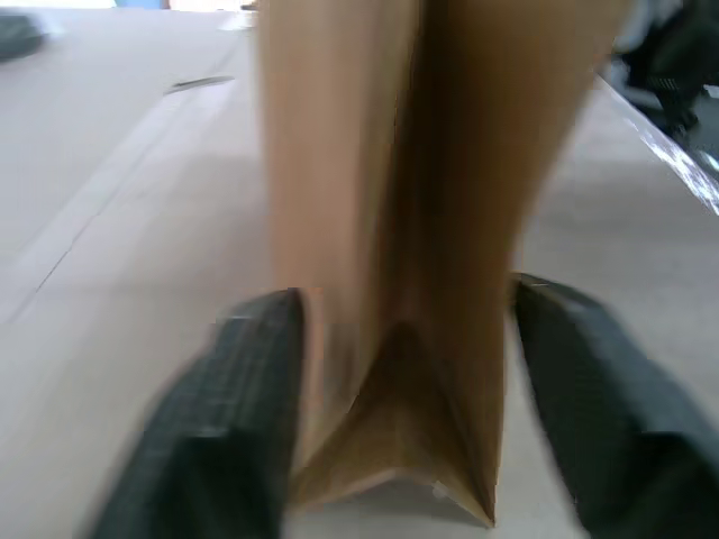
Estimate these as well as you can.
> Please tell me the depth of the spot at x=166, y=160 as seen from the camera. Give it in inches. Leave out the unit.
11.2
> Say whether the spot at x=28, y=398 is located less than 2.5 inches from the camera that shot this. True or false?
false
> Which of the spot at x=167, y=142 or the spot at x=29, y=408 is the shorter distance from the camera?
spot at x=29, y=408
> Please determine how far apart the spot at x=166, y=160 and the spot at x=29, y=408 are. Give it in inches. Leave out the unit.
7.1
